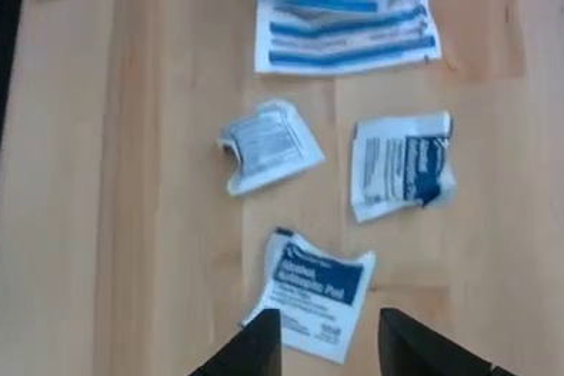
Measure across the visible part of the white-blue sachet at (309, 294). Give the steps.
True size: about 4.4 cm
Edge pixels: (264, 280), (361, 310)
Size in the image = sqrt((361 - 264)^2 + (310 - 280)^2) = 102 px
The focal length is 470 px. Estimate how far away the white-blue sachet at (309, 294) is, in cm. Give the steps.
Depth = focal length * true size / size in the image = 470 * 4.4 / 102 = 20.3 cm
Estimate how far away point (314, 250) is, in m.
0.207
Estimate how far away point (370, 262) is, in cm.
20.1
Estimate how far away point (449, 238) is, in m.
0.197
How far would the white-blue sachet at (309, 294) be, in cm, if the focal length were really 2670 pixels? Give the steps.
Depth = focal length * true size / size in the image = 2670 * 4.4 / 102 = 115.2 cm
